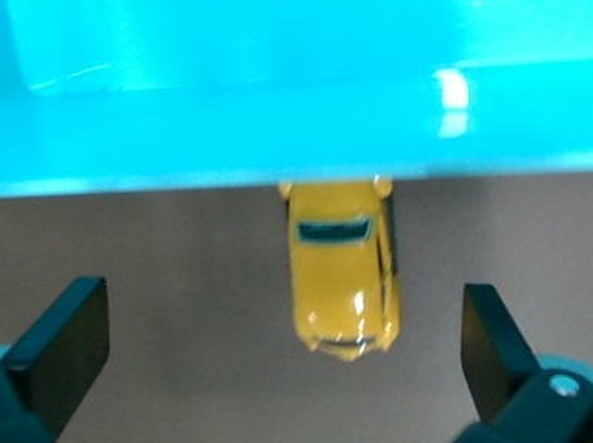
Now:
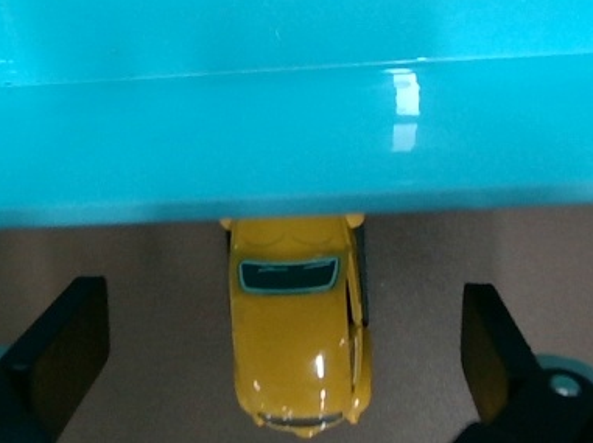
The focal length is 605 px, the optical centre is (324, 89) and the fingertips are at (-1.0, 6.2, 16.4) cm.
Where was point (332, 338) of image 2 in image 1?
[367, 281]
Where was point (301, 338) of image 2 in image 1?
[343, 280]
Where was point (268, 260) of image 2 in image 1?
[318, 220]
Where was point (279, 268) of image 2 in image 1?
[325, 227]
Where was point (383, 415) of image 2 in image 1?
[411, 348]
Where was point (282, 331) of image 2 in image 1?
[329, 275]
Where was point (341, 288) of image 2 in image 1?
[373, 241]
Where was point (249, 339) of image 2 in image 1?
[305, 282]
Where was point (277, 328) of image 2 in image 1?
[326, 273]
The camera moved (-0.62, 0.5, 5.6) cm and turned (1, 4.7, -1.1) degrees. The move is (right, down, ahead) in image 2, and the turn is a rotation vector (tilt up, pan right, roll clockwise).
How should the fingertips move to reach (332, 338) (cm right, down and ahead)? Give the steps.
Same point in image 1: (367, 281)
Lens distortion: small
With the camera's turn undone = (367, 281) rotated by (-1, -4.7, 1.1) degrees = (314, 293)
Disparity in y = 293 − 338 = -45 px
Pixels from centre = 293 − 89 = 204 px
Depth = (focal length × move down − pixels from centre × move ahead) / disparity = (605 × 0.5 − 204 × 5.6) / (-45) = (302.5 − 1142.4) / (-45) = -839.9 / (-45) = 18.7 cm
Right of the camera = (x − centre x) × depth / focal length = (332 − 324) × 18.7 / 605 = 0.2 cm
Down from the camera = (y − centre y) × depth / focal length = (338 − 89) × 18.7 / 605 = 7.7 cm
Offset = (right, down, depth) − fingertips = (0.2, 7.7, 18.7) − (-1.0, 6.2, 16.4) = (1.2, 1.5, 2.3) cm
If I closed now, would that point be between the fingertips? no
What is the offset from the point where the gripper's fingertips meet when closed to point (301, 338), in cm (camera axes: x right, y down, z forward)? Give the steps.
Same point in image 1: (343, 280)
Lens distortion: small
With the camera's turn undone = (343, 280) rotated by (-1, -4.7, 1.1) degrees = (290, 292)
Disparity in y = 292 − 338 = -46 px
Pixels from centre = 292 − 89 = 203 px
Depth = (focal length × move down − pixels from centre × move ahead) / disparity = (605 × 0.5 − 203 × 5.6) / (-46) = (302.5 − 1136.8) / (-46) = -834.3 / (-46) = 18.1 cm
Right of the camera = (x − centre x) × depth / focal length = (301 − 324) × 18.1 / 605 = -0.7 cm
Down from the camera = (y − centre y) × depth / focal length = (338 − 89) × 18.1 / 605 = 7.4 cm
Offset = (right, down, depth) − fingertips = (-0.7, 7.4, 18.1) − (-1.0, 6.2, 16.4) = (0.3, 1.2, 1.7) cm
If I closed now, would that point be between the fingertips? no
